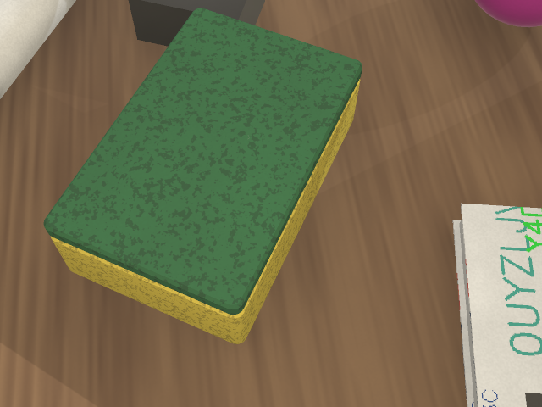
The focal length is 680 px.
Looking at this photo, what's the depth of the sponge at (x=209, y=173)? [mm] Leave out the unit.
Answer: 214
How far do you reckon pixel (x=254, y=15) is from the sponge at (x=209, y=173)? [mm] Leave out the unit.
Answer: 101
Is pixel (x=188, y=86) nearer the camera than pixel (x=254, y=15) is? Return a boolean.
Answer: True
Please tell me the depth of pixel (x=62, y=381) as seen from the camera. [mm] Leave out the unit.
Answer: 213
Can you tell how far pixel (x=180, y=203) is from the camera? [mm] Leave out the unit.
Answer: 209
If you stretched a string from pixel (x=167, y=77) straight to pixel (x=180, y=203), how long would it be? [mm] Leave out the unit.
Answer: 51
Tell me how far into the scene pixel (x=207, y=342) sits, measured from the camera. [mm] Leave out the unit.
Answer: 220
What's the distance to pixel (x=179, y=337) from the camera position? [mm] Leave out the unit.
Answer: 221
